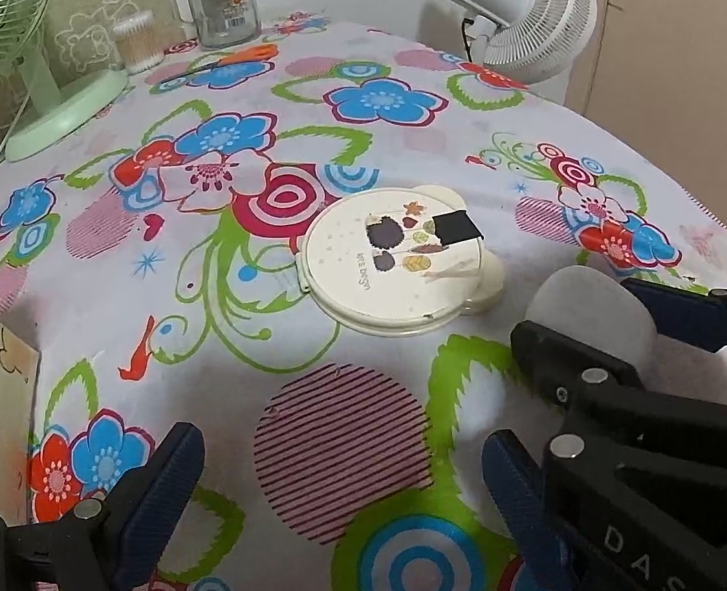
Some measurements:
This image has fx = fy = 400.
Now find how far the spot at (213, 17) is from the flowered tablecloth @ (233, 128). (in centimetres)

roughly 24.6 cm

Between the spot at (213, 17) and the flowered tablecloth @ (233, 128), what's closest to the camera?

the flowered tablecloth @ (233, 128)

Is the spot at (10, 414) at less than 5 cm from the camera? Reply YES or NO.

NO

